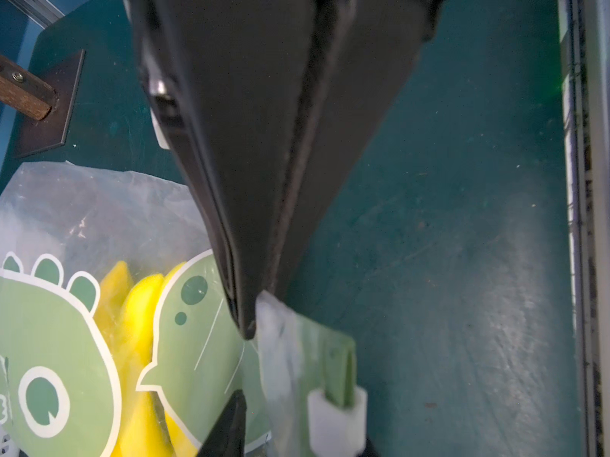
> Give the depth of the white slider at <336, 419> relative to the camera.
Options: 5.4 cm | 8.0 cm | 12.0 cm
5.4 cm
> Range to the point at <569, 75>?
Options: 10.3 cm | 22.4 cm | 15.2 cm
15.2 cm
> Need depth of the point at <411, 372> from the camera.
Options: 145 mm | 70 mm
145 mm
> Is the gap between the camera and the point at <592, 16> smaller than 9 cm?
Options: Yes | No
No
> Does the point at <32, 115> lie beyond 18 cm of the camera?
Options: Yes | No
Yes
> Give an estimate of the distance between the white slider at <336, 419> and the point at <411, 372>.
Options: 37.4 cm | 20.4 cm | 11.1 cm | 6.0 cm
11.1 cm
